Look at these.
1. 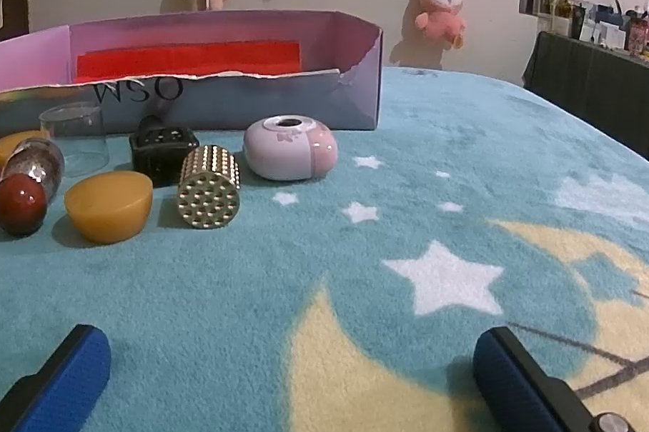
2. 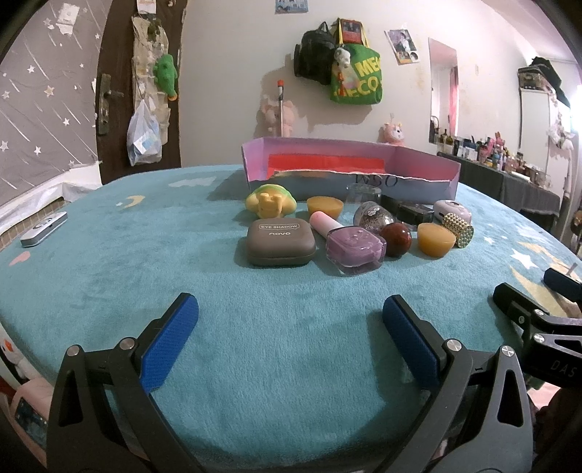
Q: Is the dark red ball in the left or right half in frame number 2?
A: right
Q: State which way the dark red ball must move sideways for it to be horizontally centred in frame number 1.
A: right
